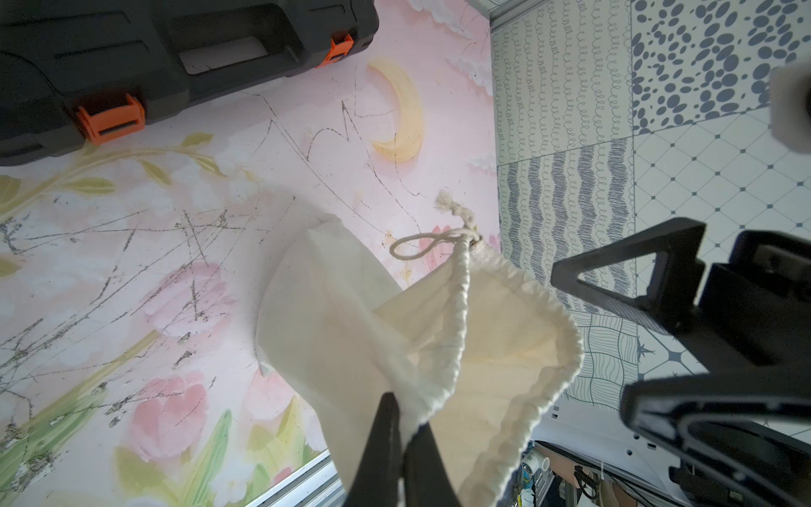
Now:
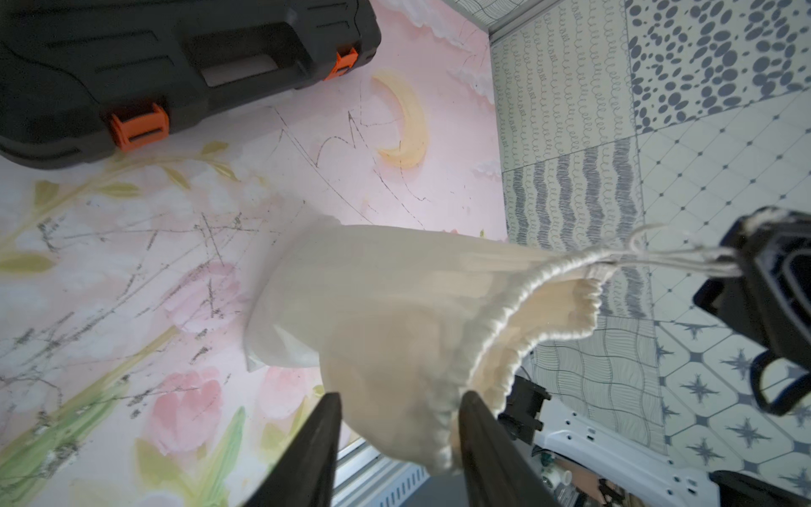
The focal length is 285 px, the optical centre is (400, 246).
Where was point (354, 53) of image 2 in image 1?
[349, 40]
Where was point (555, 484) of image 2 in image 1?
[534, 470]
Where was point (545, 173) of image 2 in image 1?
[540, 170]
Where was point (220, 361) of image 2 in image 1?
[205, 365]
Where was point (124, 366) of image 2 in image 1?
[101, 374]
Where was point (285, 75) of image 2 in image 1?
[274, 62]
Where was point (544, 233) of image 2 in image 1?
[536, 229]
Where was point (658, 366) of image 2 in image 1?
[638, 363]
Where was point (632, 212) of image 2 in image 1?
[624, 213]
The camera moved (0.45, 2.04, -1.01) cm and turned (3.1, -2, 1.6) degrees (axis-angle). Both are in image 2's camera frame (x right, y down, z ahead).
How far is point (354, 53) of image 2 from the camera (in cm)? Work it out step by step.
In image 1: (349, 40)
Lens distortion: small, but non-square pixels can throw off triangulation
Depth by eye ≈ 35.2 cm
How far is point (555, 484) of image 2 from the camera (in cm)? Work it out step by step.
In image 1: (534, 470)
Lens distortion: small, but non-square pixels can throw off triangulation
Depth by eye ≈ 73.6 cm
